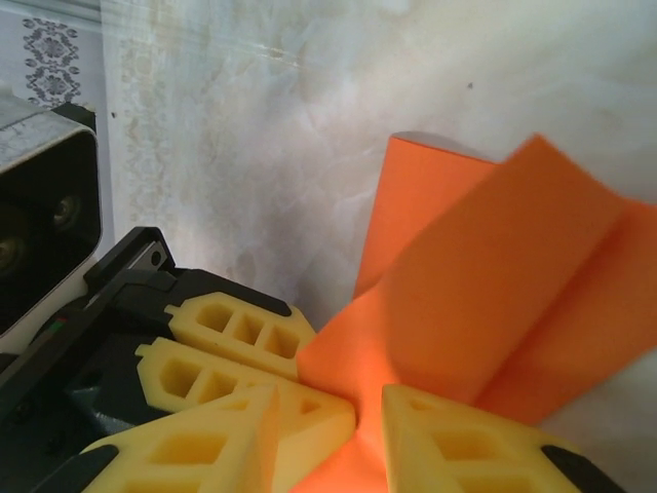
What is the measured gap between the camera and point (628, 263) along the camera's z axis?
6.4 centimetres

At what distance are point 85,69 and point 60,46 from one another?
0.042 m

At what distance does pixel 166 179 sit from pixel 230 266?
0.148 m

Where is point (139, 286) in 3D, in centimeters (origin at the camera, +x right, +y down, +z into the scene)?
(-6.1, 1.1, 13.0)

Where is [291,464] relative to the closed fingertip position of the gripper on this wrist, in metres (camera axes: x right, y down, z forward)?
(-0.010, 0.018, 0.007)

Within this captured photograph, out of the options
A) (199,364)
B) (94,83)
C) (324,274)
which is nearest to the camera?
(199,364)

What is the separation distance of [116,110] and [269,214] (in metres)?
0.458

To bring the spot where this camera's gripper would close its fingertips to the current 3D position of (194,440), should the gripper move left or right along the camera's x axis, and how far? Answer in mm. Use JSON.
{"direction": "left", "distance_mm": 24}

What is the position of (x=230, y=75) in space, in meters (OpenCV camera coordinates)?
(-0.051, -0.090, 0.206)

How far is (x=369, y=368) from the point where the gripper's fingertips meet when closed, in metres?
0.012

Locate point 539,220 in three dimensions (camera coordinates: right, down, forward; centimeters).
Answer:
(3.6, -0.5, 6.9)

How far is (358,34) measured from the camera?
0.124 metres

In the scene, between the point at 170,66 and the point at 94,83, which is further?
the point at 94,83

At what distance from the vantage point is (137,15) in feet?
1.271

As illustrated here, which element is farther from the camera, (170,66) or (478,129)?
(170,66)

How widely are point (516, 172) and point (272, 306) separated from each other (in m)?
0.088

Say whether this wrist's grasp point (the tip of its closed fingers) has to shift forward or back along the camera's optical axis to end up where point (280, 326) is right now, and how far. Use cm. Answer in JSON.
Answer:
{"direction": "forward", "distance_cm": 3.2}

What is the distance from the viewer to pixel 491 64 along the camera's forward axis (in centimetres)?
8.9

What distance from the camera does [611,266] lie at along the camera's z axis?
65 mm

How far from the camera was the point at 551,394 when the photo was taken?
0.076m

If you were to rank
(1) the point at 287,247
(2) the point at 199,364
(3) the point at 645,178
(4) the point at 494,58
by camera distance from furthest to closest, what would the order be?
(1) the point at 287,247, (2) the point at 199,364, (4) the point at 494,58, (3) the point at 645,178

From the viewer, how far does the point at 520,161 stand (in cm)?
7.0

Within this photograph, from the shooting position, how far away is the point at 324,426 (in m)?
0.103

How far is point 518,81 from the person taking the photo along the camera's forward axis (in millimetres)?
84

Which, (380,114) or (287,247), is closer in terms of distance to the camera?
(380,114)

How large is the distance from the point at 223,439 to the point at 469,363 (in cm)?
4.8

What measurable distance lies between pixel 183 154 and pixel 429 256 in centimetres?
24.6
